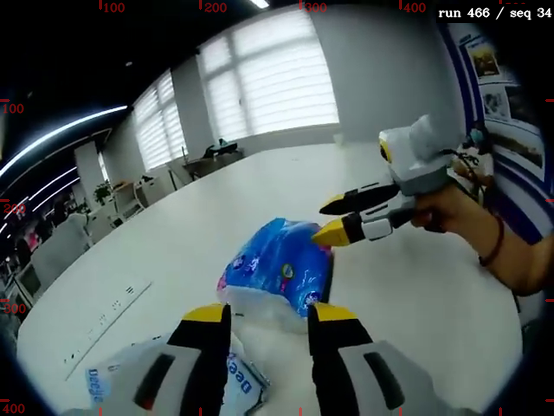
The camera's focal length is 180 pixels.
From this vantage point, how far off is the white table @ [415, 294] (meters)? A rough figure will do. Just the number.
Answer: 0.15
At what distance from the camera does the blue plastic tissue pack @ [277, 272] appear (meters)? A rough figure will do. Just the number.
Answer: 0.17
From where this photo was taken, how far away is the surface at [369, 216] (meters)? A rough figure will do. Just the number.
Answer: 0.17
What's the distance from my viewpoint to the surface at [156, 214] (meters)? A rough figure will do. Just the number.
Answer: 0.61
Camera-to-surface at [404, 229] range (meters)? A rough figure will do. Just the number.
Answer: 0.25
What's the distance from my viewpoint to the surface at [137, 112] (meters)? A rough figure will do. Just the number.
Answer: 2.86
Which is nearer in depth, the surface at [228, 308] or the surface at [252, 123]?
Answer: surface at [228, 308]
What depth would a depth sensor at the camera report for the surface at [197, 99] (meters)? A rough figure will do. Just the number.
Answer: 2.15
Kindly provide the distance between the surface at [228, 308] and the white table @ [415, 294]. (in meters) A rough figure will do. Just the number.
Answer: 0.20
